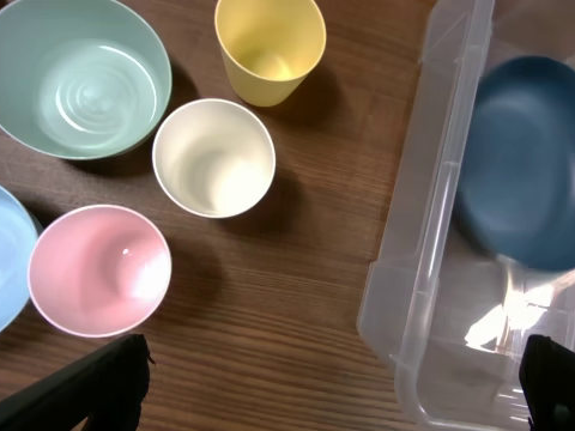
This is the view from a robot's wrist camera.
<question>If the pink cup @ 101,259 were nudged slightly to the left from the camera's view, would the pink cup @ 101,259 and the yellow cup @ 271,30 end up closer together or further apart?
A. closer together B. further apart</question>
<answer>B. further apart</answer>
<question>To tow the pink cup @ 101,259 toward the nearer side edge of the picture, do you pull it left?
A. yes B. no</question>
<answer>A. yes</answer>
